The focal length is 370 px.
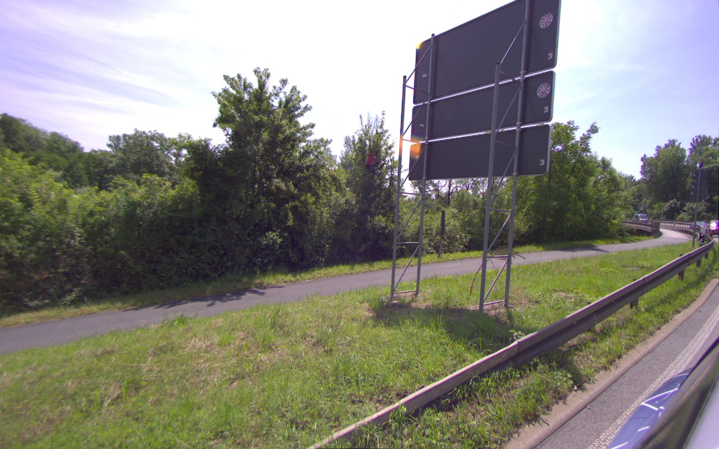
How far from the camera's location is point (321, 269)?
40.0 ft

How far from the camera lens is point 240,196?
11.7 m

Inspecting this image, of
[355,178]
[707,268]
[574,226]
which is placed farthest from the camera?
[574,226]

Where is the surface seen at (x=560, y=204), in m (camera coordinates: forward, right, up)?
(19.72, 10.91, 0.82)

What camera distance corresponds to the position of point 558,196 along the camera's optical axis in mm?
20262

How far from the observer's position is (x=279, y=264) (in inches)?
481

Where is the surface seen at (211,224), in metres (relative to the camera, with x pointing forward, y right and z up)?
(10.89, -4.21, -0.13)

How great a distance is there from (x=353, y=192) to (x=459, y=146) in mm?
7843

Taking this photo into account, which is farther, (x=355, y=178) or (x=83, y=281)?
(x=355, y=178)

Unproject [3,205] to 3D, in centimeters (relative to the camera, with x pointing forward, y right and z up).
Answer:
(906, -855, 35)

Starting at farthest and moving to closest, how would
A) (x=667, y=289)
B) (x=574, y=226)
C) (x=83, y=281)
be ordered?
(x=574, y=226), (x=83, y=281), (x=667, y=289)

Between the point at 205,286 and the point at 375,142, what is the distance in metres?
8.73

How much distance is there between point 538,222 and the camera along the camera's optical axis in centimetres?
2108

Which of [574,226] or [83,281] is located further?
[574,226]

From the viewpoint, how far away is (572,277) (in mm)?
8619

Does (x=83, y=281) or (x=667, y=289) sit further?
(x=83, y=281)

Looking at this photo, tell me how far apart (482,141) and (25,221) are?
35.5 feet

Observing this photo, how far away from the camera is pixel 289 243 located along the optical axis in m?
12.3

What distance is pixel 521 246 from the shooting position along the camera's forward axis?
18.4 m

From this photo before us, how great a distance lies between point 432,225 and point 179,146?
11.1 meters

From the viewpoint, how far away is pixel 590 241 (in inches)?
831

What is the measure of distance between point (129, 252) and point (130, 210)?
114 cm

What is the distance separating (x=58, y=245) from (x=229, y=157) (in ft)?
15.5
